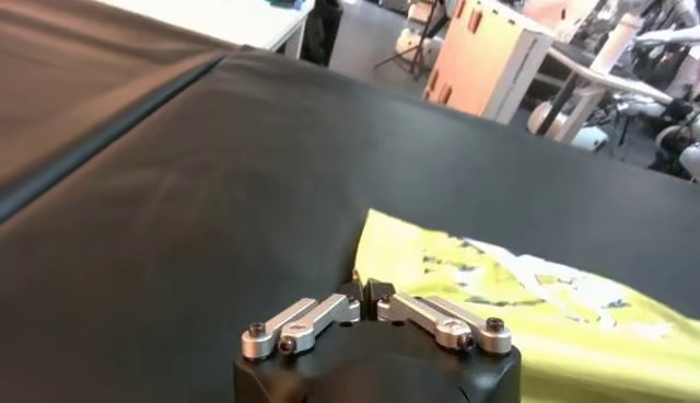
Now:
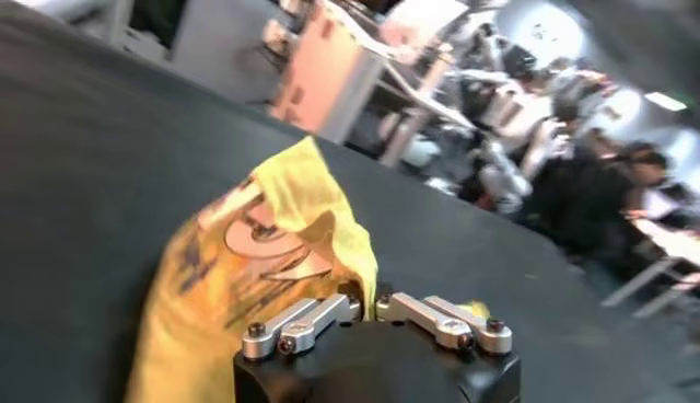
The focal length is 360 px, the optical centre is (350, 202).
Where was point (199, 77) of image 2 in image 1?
hidden
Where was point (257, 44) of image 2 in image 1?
[391, 55]
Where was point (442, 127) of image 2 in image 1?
[614, 107]
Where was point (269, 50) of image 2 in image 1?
[403, 60]
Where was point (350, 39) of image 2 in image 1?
[508, 25]
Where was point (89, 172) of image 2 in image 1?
[335, 168]
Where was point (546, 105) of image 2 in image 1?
out of view
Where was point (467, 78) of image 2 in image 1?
[646, 43]
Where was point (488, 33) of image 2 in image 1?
out of view
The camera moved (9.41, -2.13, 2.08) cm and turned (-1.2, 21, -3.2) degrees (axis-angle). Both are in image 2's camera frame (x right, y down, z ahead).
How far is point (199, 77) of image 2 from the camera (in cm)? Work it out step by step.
Same point in image 1: hidden, so can't triangulate
Depth ≈ 244.2 cm
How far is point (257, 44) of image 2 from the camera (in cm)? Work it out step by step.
Same point in image 1: (391, 55)
Lens distortion: small
Without the rotation = (391, 55) rotated by (1.2, -21, 3.2) degrees = (266, 42)
Parallax in x = 266 - 257 = 9 px, too small to triangulate
Depth ≈ 364.1 cm
